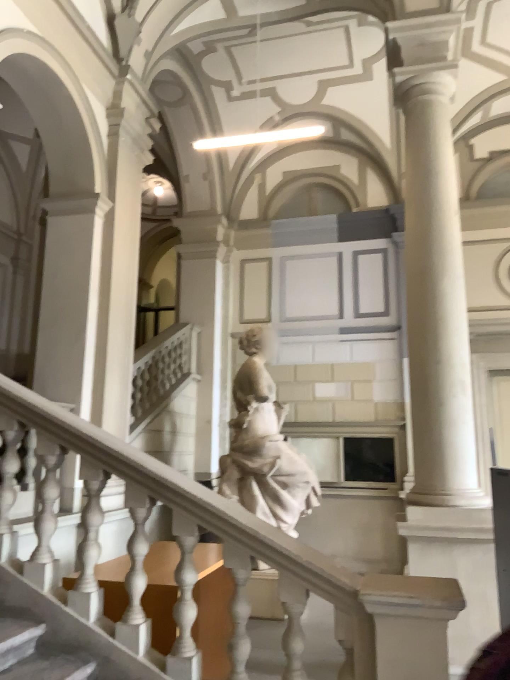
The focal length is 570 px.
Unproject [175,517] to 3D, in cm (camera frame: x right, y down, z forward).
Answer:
(-41, 96, 297)

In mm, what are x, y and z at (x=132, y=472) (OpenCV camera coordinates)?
(-612, 708, 2891)

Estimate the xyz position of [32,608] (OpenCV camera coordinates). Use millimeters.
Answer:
(-1120, 1390, 2885)

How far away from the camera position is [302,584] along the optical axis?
266 cm

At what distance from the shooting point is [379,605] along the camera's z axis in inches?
96.5

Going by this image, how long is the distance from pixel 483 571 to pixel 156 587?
1689 millimetres

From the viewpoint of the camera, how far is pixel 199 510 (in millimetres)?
2785

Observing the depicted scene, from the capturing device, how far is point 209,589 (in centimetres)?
273

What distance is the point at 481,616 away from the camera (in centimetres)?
288

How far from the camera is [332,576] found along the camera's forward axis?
2559 mm

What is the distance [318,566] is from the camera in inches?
103

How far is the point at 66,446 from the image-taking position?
3.03 metres

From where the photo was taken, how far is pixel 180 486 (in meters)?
2.82

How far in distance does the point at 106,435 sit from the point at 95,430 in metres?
0.07
